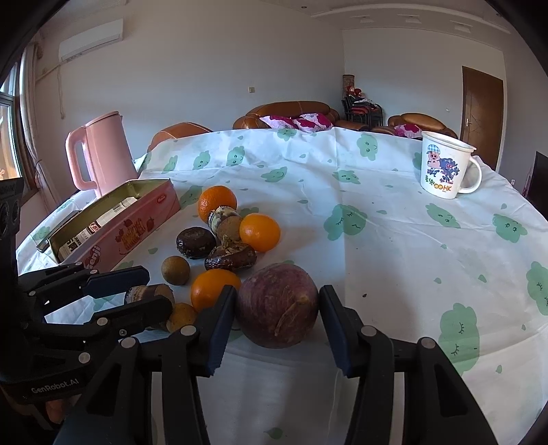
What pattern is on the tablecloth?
The tablecloth is white with scattered green leaf-like blotches.
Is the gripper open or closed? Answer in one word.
Closed
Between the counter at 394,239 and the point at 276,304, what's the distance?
15.7 cm
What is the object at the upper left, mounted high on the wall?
A white air conditioner
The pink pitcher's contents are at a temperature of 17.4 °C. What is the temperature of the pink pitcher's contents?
The pink pitcher's contents are at 17.4 °C.
